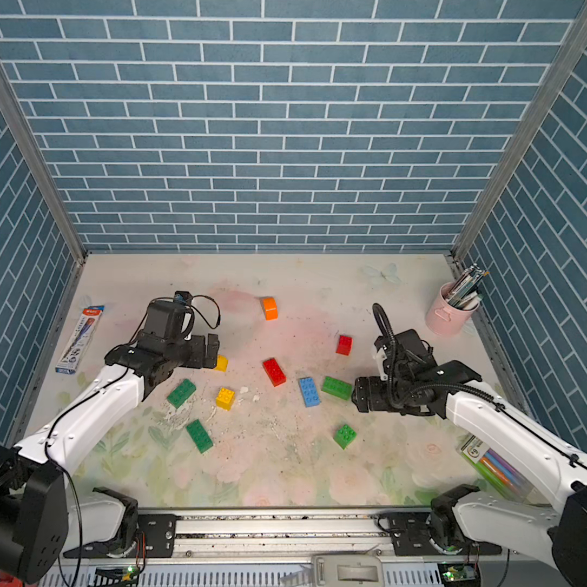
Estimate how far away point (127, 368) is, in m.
0.58
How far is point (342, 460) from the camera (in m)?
0.85
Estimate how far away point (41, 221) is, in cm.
107.1
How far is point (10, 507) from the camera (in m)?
0.44
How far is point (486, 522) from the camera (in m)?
0.59
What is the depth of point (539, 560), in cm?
50.9
